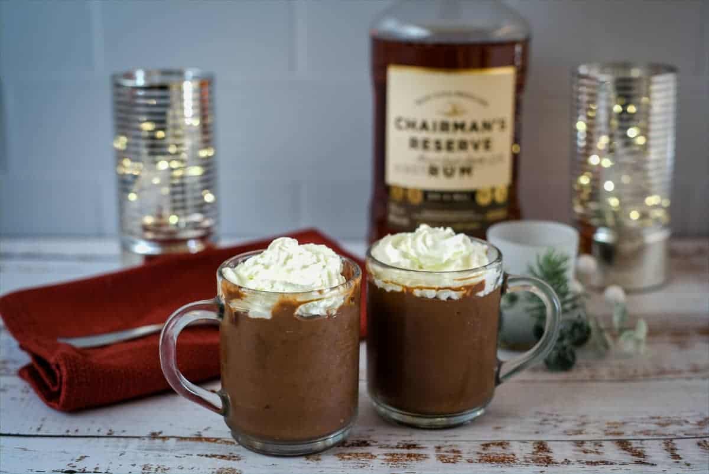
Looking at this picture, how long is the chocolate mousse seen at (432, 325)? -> 99 millimeters
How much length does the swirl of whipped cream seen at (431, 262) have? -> 65 millimeters
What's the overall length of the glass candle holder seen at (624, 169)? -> 148 millimeters
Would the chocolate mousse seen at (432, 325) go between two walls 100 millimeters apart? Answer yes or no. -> Yes
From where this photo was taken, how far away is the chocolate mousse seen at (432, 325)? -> 673 millimeters
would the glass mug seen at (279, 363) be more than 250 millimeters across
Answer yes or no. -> No
